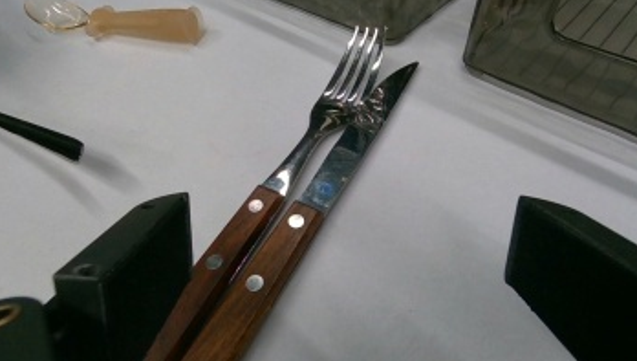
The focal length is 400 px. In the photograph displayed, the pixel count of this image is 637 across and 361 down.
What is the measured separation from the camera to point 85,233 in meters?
0.162

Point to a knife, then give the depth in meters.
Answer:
[352, 156], 0.170 meters

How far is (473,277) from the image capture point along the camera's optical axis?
0.137 m

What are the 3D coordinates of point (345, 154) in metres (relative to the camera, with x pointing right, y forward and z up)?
(0.011, 0.172, 0.011)

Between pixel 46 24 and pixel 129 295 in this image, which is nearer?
pixel 129 295

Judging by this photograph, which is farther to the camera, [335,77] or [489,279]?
[335,77]

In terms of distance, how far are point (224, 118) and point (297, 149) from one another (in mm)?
48

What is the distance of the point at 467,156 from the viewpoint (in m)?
0.171

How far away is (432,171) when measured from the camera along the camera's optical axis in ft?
0.550

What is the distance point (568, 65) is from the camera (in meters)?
0.168

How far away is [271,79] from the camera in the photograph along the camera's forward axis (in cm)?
21.6

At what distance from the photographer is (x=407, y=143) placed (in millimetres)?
179

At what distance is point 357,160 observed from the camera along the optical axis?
0.556 ft

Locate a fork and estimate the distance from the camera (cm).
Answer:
(324, 118), 18.9 cm

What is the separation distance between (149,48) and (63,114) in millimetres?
67

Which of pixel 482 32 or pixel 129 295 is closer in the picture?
pixel 129 295

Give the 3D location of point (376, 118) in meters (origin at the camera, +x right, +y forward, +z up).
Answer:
(0.027, 0.185, 0.029)

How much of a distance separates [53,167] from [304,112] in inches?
4.90

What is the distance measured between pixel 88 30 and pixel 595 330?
30.2 cm
